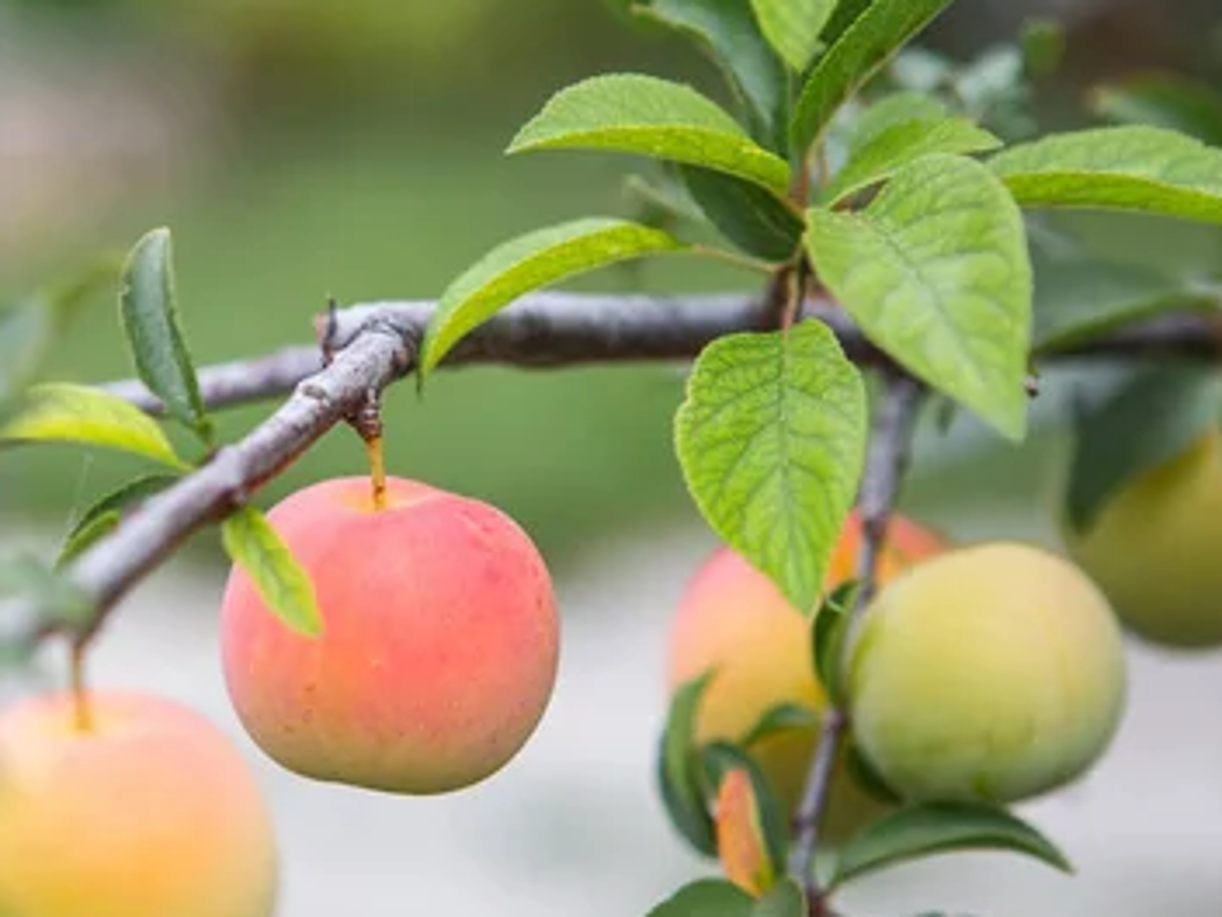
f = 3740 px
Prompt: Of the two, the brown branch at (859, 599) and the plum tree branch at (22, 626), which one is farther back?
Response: It's the brown branch.

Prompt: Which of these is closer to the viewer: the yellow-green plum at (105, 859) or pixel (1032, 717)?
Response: The yellow-green plum at (105, 859), it seems.

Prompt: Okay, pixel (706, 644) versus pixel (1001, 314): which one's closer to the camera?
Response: Pixel (1001, 314), by the look of it.

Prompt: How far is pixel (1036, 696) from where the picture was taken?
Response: 54.8 cm, roughly.

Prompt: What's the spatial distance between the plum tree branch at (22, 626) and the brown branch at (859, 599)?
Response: I'd say 19.8 cm.

